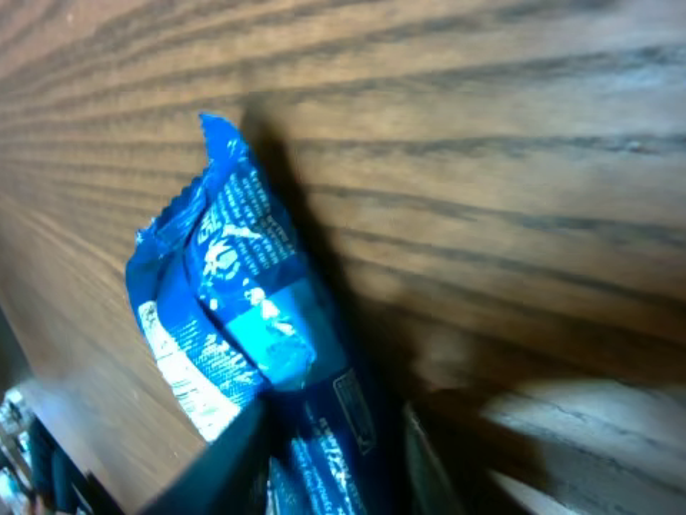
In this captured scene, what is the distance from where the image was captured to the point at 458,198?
70mm

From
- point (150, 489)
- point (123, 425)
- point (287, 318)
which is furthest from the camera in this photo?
point (150, 489)

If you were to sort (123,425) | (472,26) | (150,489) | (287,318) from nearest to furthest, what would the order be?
(472,26)
(287,318)
(123,425)
(150,489)

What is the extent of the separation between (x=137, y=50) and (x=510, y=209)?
0.094m

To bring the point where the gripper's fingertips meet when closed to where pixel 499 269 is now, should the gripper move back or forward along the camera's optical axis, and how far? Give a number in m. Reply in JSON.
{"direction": "back", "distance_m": 0.025}

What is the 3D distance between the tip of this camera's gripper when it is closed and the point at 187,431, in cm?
13.7

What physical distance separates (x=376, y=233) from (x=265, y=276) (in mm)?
21

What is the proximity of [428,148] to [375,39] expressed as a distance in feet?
0.058

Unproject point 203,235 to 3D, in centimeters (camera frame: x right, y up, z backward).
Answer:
(-2.6, 0.4, -8.4)

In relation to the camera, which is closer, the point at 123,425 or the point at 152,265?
the point at 152,265

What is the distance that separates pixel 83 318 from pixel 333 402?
0.211 meters

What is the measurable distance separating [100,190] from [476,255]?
137mm

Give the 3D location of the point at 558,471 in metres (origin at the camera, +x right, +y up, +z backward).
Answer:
(0.036, -0.036, -0.079)

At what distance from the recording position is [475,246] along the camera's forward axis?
7.1 cm

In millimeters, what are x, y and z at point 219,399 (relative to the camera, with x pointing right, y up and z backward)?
(-25, -28, -92)

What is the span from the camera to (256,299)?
0.081m

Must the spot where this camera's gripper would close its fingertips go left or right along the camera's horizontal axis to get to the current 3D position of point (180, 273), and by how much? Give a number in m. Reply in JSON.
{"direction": "left", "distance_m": 0.030}

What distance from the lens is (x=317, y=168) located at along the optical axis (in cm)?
8.6

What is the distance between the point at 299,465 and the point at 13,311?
0.409 m

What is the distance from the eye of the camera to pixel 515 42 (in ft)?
0.183

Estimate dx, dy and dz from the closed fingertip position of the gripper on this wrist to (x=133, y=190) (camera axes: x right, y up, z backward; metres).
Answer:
(-0.063, 0.055, -0.046)

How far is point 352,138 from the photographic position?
7.8 centimetres

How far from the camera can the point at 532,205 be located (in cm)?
6.3

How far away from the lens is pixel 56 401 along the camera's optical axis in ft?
1.458

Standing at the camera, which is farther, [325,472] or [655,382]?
[325,472]

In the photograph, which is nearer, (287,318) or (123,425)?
(287,318)

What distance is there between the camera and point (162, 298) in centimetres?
9.2
